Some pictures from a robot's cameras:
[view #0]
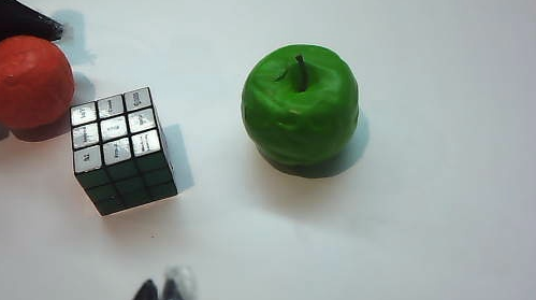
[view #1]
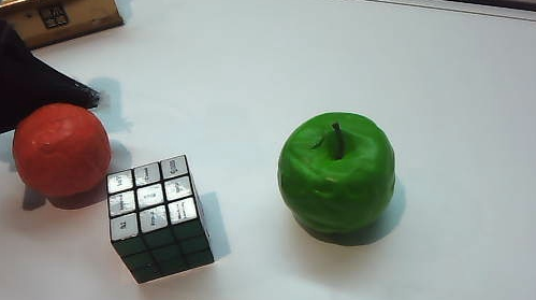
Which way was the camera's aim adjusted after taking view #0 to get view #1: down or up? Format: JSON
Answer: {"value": "up"}
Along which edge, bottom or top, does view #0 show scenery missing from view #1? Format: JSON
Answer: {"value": "bottom"}
